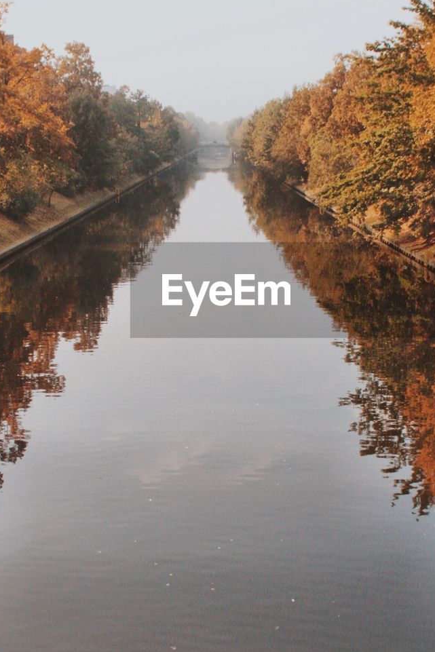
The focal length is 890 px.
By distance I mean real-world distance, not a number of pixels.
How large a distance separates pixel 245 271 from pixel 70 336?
12988 millimetres

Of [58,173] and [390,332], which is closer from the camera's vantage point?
[390,332]

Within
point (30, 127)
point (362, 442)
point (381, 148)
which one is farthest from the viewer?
point (30, 127)

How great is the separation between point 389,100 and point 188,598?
33.4 metres

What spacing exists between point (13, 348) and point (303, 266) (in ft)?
55.5

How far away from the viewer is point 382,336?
21312mm

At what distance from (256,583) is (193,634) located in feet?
3.75

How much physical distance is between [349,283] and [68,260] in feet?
42.2

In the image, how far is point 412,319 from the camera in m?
23.3

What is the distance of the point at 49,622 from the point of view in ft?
27.0

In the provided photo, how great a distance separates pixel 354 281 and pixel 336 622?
23271mm

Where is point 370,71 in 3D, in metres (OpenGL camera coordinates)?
(10.29, 17.14, -59.45)

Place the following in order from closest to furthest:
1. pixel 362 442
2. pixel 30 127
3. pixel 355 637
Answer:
pixel 355 637, pixel 362 442, pixel 30 127

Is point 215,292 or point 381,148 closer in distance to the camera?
point 215,292

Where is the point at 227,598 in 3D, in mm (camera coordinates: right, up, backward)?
(90, -2594, -8605)

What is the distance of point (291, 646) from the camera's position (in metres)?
7.78

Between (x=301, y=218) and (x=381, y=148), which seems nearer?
(x=381, y=148)

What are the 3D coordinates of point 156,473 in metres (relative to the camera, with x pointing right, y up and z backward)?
(-0.82, -1.98, -12.11)

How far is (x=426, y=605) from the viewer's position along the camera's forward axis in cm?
849

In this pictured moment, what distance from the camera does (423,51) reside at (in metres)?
37.8

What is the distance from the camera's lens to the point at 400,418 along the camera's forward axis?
14.5 m

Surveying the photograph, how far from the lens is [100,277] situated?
31952mm

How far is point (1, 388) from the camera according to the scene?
16542mm
